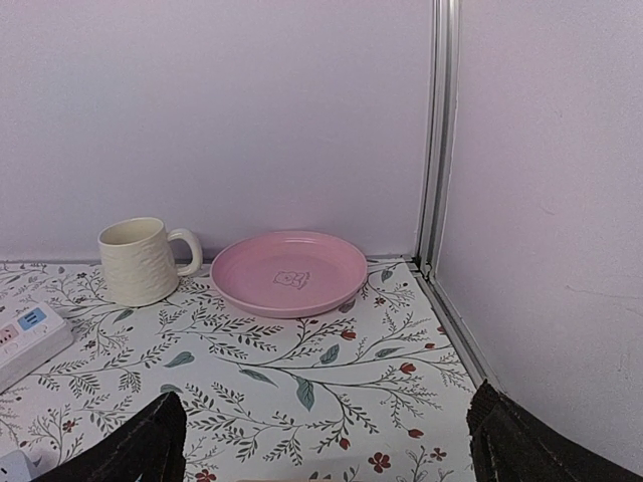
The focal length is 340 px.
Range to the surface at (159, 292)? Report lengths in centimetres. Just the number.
38.3
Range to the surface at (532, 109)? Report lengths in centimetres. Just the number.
26.8
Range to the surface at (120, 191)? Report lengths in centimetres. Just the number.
47.0
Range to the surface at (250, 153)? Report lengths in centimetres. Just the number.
46.9
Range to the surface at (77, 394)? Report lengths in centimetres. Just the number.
24.3
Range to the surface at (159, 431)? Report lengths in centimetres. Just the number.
7.7
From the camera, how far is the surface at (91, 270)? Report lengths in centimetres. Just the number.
44.9
